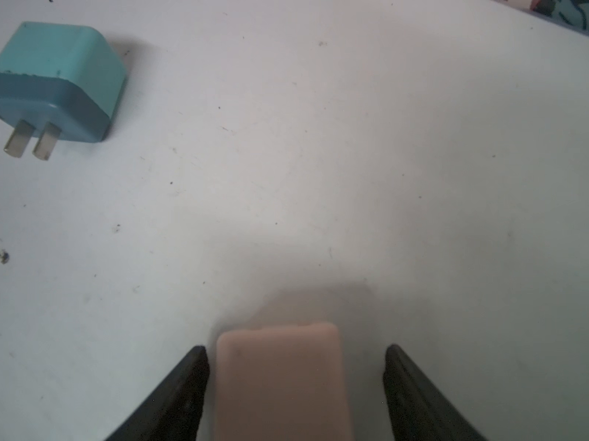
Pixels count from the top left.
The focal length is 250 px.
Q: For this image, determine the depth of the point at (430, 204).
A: It's roughly 11.1 centimeters from the lens.
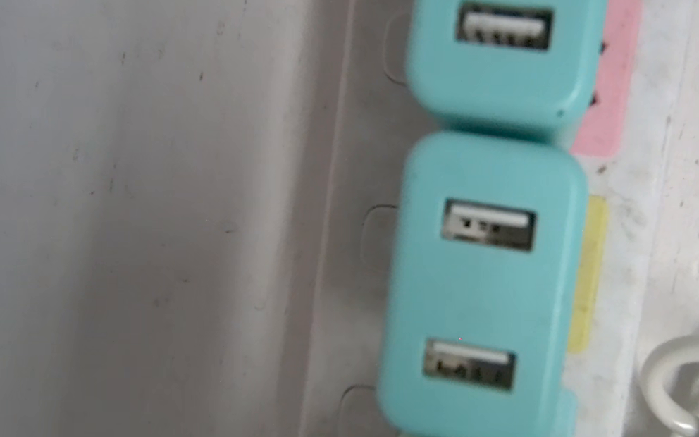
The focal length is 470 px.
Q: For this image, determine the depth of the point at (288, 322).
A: It's roughly 15.9 centimeters from the lens.
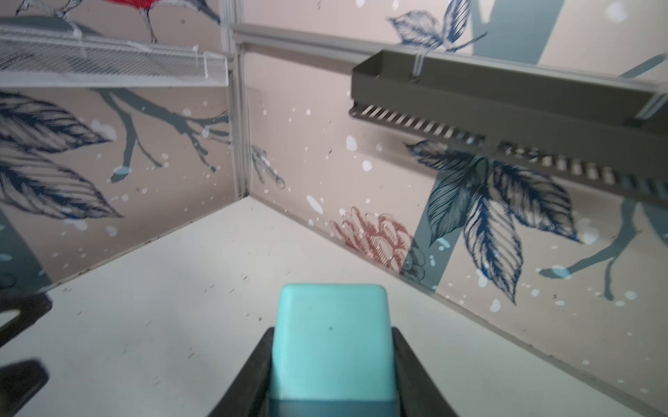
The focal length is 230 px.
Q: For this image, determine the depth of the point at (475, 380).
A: It's roughly 39.0 centimeters from the lens.
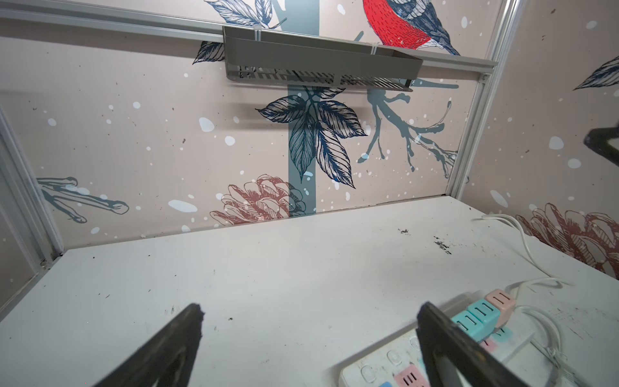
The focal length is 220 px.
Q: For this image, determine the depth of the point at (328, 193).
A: It's roughly 69.4 centimeters from the lens.
